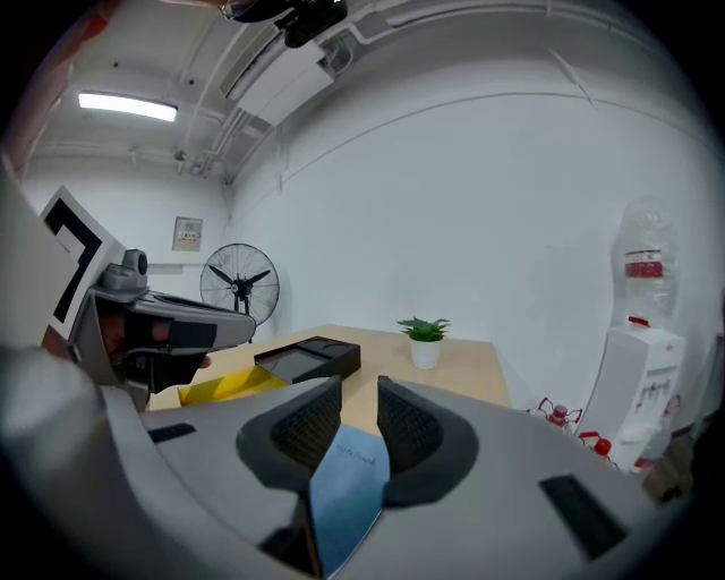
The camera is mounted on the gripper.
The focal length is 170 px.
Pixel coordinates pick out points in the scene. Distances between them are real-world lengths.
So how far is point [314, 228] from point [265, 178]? about 126.8 centimeters
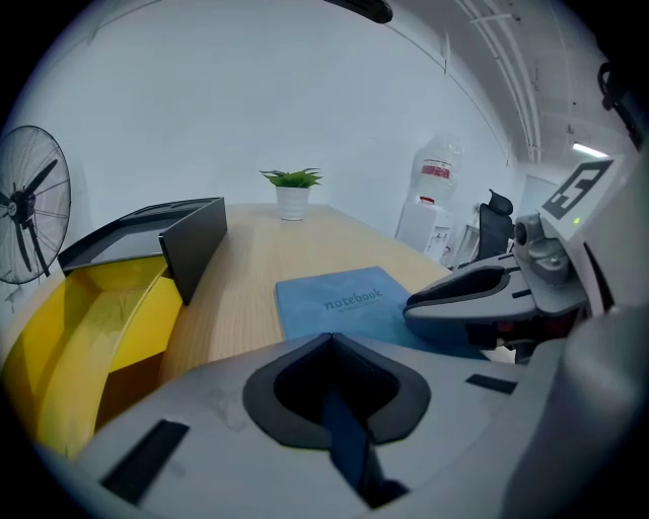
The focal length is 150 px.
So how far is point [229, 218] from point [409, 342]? about 52.4 centimeters
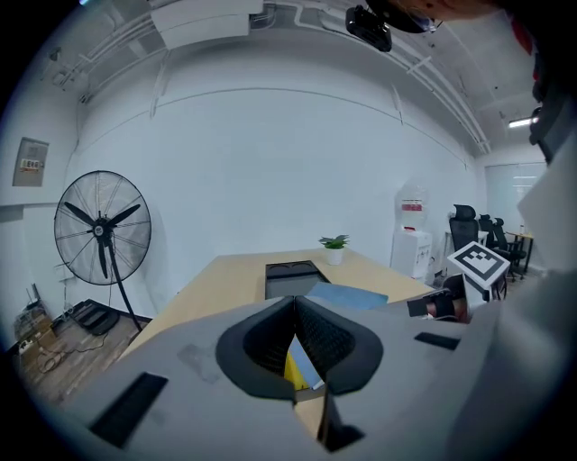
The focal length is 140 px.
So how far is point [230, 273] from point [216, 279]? about 8.3 centimeters
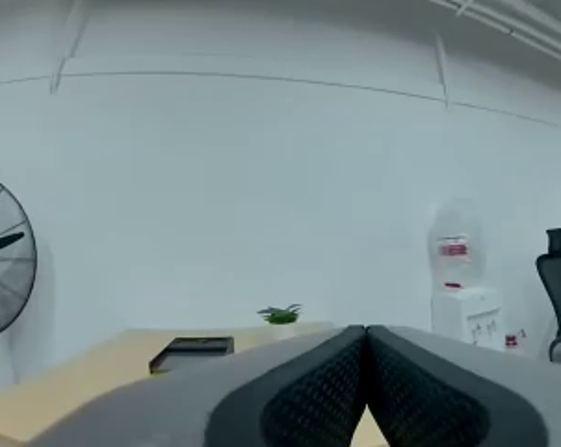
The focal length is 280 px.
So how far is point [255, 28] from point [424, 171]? about 141.9 centimeters
